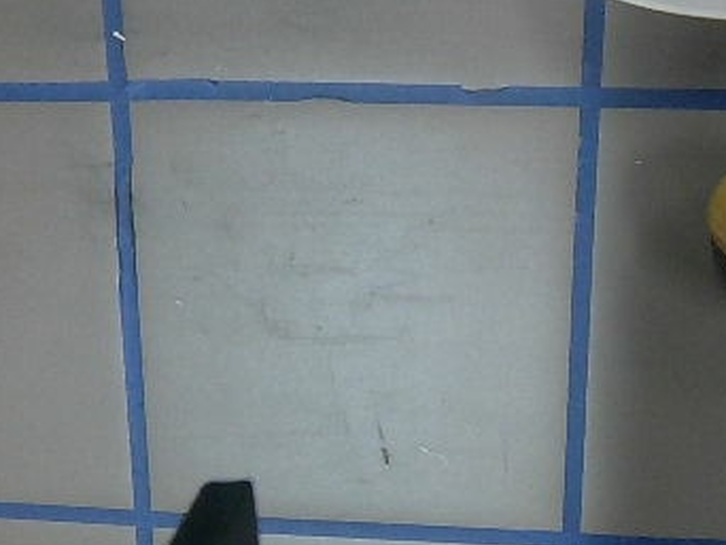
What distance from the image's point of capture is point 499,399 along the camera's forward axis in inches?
19.54

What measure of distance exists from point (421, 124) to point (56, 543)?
0.299m

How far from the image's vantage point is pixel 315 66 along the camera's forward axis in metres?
0.490

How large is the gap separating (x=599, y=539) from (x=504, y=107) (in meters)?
0.225

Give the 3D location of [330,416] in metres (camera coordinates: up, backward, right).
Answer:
(-0.075, -0.514, -0.017)

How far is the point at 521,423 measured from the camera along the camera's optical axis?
49.6cm

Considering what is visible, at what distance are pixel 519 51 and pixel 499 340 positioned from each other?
0.143 metres

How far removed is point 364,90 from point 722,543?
0.291 metres

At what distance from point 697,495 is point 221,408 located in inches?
9.82

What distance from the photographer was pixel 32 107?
522 millimetres

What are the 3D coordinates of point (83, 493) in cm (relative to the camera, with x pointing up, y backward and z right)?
(-11.8, -54.3, -14.8)

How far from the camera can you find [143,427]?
53.2cm

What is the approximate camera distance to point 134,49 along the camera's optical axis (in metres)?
0.506

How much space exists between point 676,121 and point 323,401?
227 mm

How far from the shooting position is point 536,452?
49.6cm

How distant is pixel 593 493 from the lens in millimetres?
492

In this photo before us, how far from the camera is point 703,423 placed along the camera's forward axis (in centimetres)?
47.9

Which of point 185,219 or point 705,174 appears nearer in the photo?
point 705,174

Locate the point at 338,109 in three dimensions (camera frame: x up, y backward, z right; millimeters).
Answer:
(81, -492, -12)
